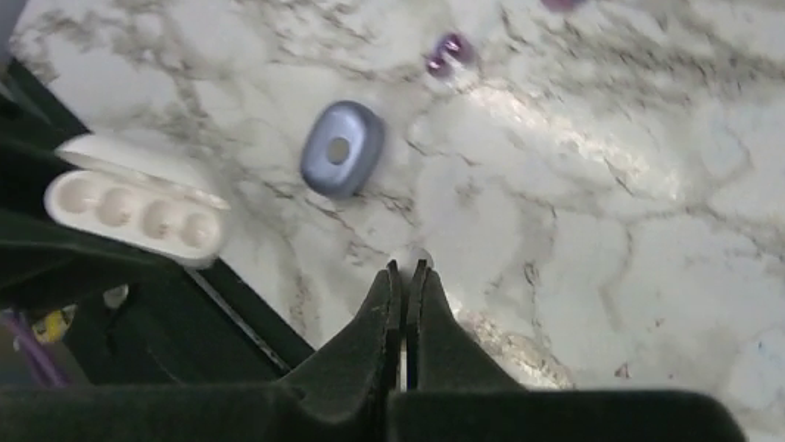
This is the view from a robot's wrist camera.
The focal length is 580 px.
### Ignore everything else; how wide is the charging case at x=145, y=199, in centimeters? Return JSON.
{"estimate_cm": 3.7}

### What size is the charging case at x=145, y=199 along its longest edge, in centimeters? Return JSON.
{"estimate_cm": 6.3}

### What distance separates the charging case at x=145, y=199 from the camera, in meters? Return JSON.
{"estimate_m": 0.229}

